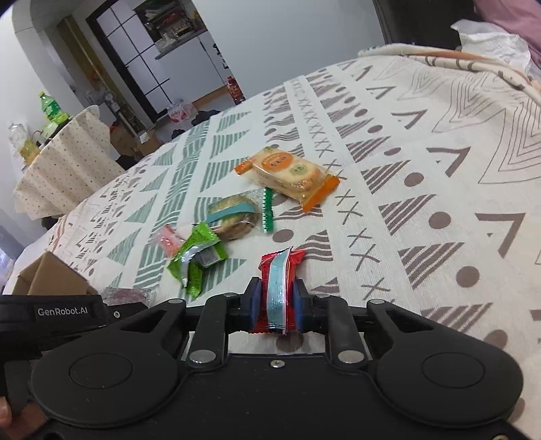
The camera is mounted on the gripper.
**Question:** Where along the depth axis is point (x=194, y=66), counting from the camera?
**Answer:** It's 81.4 in away.

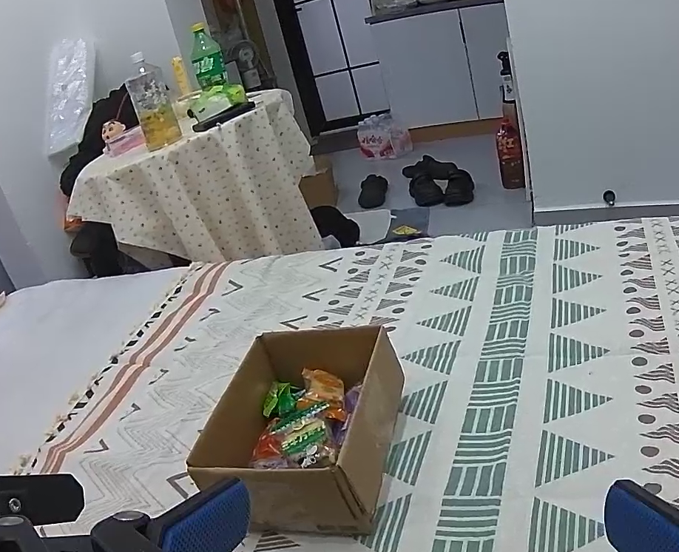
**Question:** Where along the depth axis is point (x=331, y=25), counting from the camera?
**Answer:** It's 127.8 in away.

